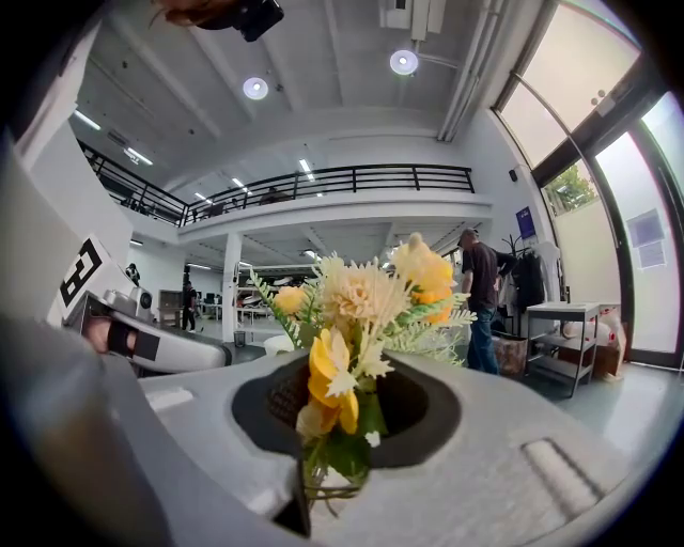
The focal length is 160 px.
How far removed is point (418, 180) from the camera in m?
3.041

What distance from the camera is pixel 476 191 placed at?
285.2cm

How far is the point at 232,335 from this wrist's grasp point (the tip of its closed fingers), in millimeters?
3830

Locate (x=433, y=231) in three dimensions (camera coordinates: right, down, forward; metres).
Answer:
(2.388, -1.042, 4.052)

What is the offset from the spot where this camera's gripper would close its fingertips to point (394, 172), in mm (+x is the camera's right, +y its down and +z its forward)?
(1071, -2156, 3025)

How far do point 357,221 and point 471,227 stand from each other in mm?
2737

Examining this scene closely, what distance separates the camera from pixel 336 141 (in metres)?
3.580

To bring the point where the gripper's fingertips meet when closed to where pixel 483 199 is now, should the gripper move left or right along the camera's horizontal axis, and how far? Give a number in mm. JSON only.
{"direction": "right", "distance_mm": 2793}

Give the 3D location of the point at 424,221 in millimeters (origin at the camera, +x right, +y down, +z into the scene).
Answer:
(1593, -964, 3012)

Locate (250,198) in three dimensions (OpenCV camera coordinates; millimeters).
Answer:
(-2425, -1818, 3591)

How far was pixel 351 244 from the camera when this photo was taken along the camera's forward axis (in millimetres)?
5012

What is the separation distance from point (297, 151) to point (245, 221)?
3.158 meters

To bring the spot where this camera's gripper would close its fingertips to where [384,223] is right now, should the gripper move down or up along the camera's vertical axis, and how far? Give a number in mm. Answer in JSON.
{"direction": "up", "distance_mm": 1129}

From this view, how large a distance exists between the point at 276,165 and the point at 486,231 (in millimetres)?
6624

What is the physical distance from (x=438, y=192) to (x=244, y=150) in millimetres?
5379

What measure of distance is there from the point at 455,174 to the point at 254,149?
535.0 cm

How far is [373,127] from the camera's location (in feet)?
10.958

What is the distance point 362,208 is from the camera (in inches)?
113.19

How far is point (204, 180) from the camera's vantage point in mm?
5129

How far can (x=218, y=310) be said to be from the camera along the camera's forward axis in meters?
6.605

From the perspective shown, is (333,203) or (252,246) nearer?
(333,203)

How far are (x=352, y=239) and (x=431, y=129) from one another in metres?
3.782

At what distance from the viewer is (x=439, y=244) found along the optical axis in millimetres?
4818

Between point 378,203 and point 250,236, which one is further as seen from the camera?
point 250,236

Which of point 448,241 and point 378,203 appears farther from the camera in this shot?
point 448,241
